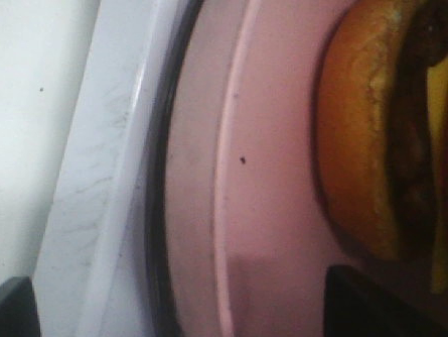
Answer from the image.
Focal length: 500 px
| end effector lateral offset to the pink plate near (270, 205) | 3.2 cm to the right |
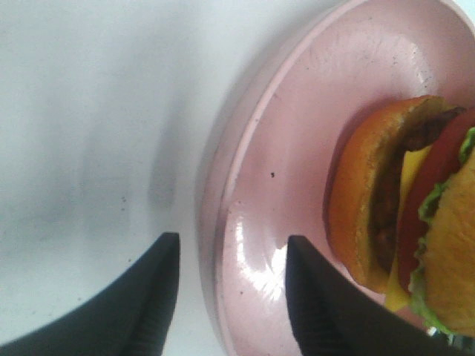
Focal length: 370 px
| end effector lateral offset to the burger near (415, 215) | 6.9 cm to the right |
